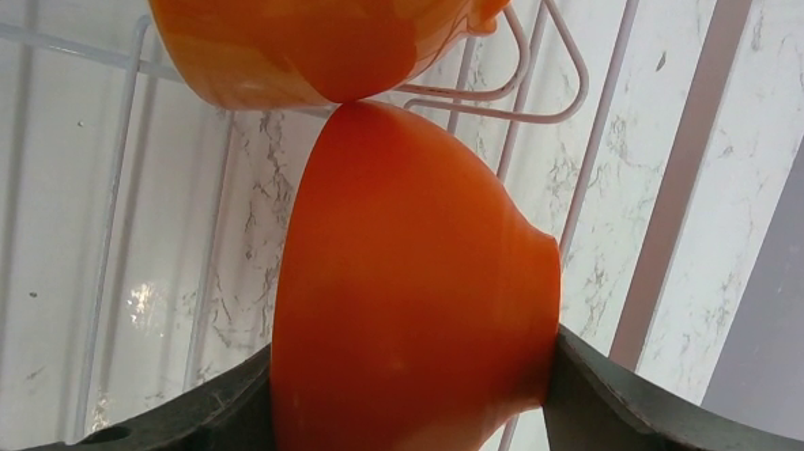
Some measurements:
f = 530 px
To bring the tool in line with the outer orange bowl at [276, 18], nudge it left.
